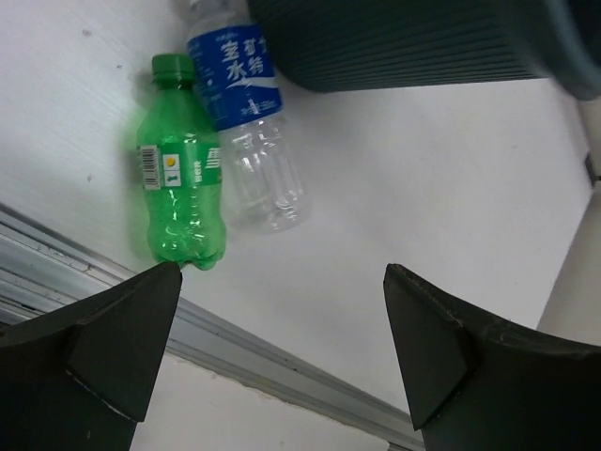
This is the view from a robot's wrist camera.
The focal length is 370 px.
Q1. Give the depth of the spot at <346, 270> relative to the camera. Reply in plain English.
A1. Roughly 17.6 inches.

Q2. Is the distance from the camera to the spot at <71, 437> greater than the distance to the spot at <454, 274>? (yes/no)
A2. no

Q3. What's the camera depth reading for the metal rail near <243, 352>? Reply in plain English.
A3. Looks like 15.1 inches.

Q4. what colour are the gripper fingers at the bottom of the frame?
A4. black

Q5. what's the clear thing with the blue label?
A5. It's a plastic water bottle.

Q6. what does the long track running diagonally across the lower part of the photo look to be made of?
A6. metal, probably aluminium

